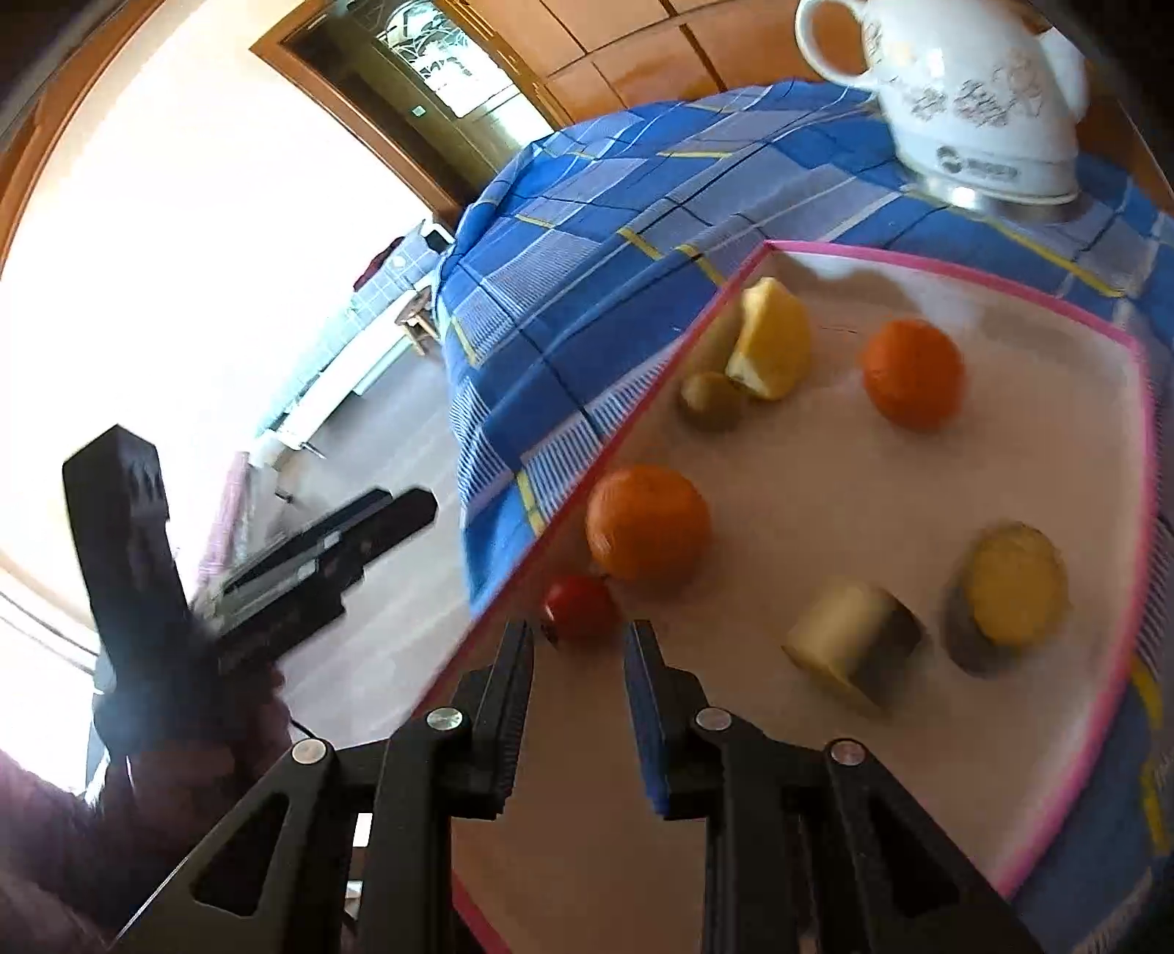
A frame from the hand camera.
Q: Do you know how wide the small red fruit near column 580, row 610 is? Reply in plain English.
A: Roughly 27 millimeters.
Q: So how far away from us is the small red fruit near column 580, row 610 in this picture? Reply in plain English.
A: The small red fruit near column 580, row 610 sits about 155 millimeters away.
